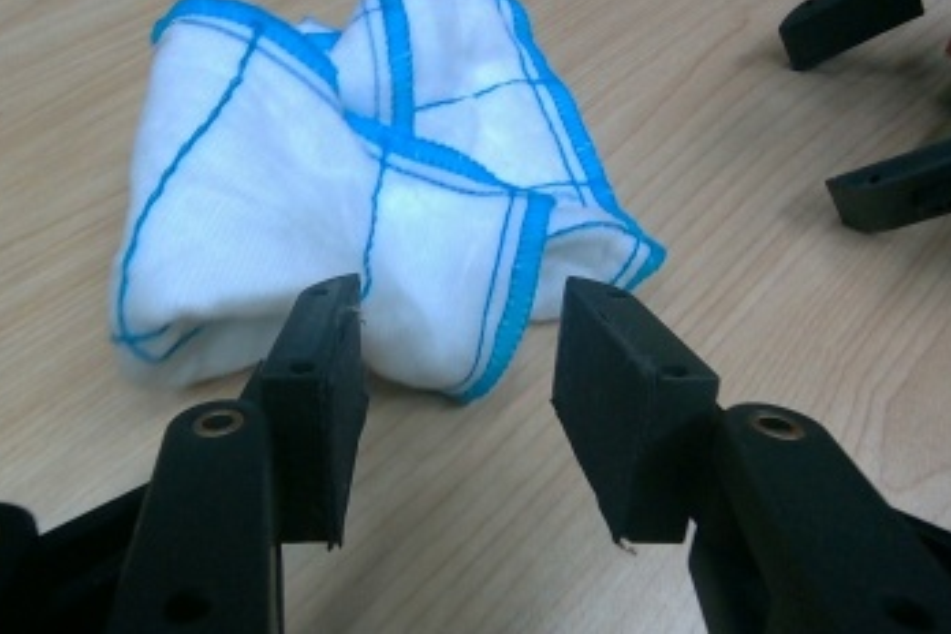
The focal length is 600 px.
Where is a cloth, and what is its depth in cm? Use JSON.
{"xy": [375, 184], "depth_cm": 15.3}
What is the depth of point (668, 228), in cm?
18.9
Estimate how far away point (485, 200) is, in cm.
15.7
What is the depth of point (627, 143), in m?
0.209
